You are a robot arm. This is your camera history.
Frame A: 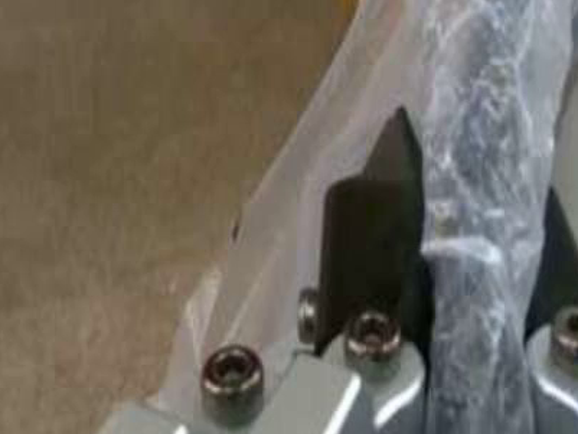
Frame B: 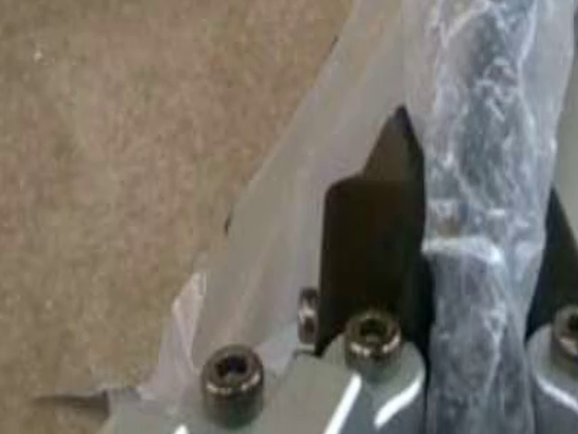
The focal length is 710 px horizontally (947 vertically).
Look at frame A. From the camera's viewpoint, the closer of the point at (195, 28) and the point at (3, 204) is the point at (3, 204).
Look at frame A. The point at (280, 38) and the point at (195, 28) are 10.2cm apart.
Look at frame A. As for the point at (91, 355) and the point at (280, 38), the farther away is the point at (280, 38).
